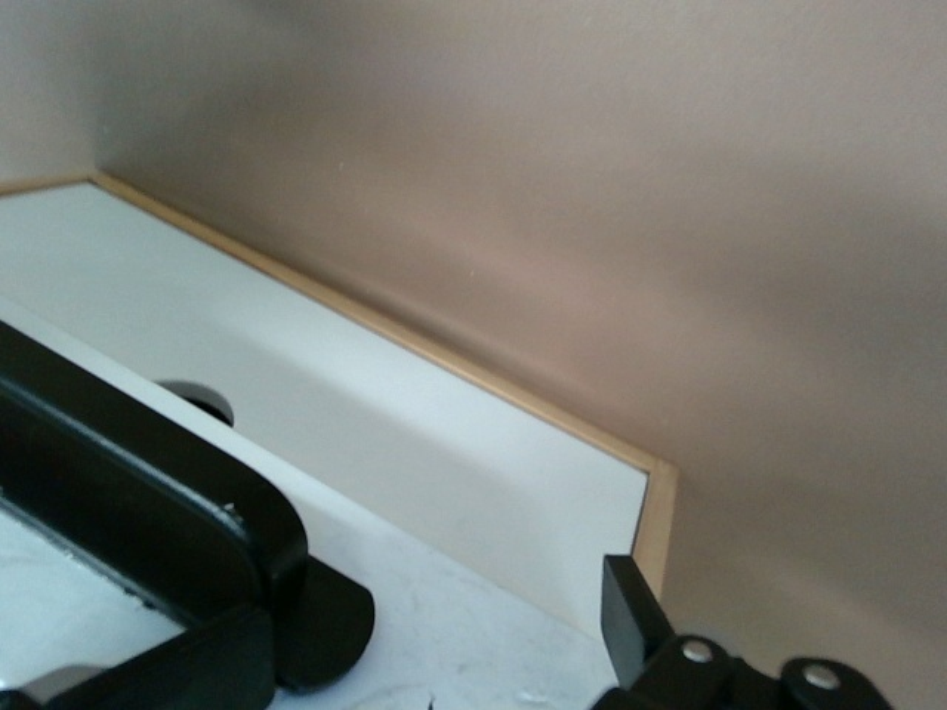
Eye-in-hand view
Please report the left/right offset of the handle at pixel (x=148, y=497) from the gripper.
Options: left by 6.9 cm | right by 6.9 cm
left by 6.9 cm
